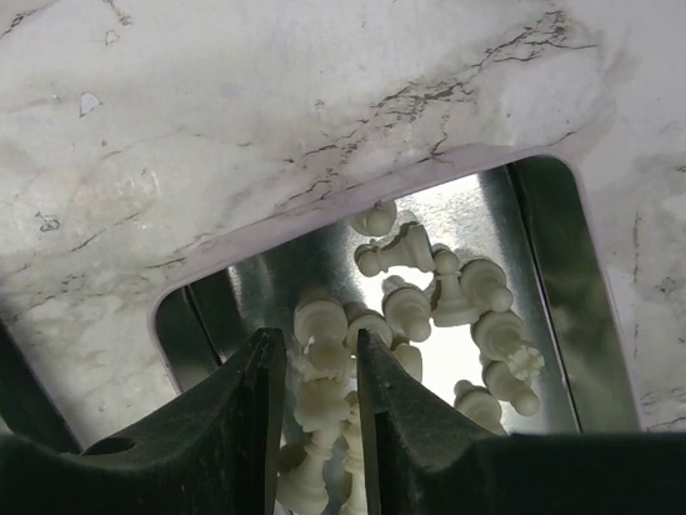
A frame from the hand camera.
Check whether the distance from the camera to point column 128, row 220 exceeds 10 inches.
No.
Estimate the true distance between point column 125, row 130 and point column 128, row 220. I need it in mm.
Roughly 29 millimetres.
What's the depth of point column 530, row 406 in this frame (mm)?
Roughly 193 millimetres.
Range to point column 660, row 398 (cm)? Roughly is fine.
Roughly 21 centimetres.
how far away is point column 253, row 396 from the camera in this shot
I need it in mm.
Roughly 100 millimetres.
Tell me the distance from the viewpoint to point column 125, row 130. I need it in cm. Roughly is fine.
Roughly 17 centimetres.
